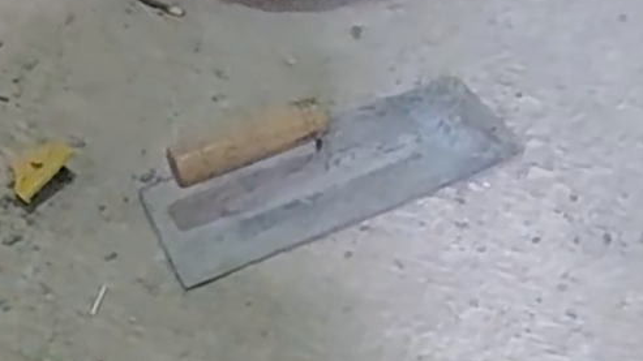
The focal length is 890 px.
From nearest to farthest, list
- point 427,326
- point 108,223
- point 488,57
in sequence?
1. point 427,326
2. point 108,223
3. point 488,57

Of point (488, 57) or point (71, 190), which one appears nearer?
point (71, 190)

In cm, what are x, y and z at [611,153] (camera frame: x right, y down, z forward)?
(22.3, -2.1, 71.2)

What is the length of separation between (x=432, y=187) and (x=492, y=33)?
18.7 centimetres

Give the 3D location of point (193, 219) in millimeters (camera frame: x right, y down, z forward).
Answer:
(-96, 29, 665)

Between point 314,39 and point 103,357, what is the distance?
0.355 m

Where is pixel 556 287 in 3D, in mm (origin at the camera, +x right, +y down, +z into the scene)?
(161, 74, 627)

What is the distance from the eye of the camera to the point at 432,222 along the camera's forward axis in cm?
66.1

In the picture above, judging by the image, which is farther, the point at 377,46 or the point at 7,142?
the point at 377,46

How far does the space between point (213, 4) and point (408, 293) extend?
0.362 m

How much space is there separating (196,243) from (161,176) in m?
0.071

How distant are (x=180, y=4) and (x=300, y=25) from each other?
0.115 m

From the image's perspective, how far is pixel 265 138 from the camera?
0.631 m

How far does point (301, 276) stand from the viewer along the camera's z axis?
2.062ft

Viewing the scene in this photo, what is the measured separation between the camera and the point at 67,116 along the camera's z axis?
73.2 centimetres

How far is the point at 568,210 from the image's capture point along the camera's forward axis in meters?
0.673

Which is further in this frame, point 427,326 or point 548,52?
point 548,52

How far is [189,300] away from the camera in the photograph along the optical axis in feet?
2.032

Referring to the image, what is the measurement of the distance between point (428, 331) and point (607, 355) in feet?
0.373

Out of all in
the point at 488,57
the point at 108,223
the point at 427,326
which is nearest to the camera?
the point at 427,326

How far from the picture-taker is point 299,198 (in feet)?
2.218

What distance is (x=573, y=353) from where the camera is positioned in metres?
0.588

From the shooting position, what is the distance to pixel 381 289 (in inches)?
24.48
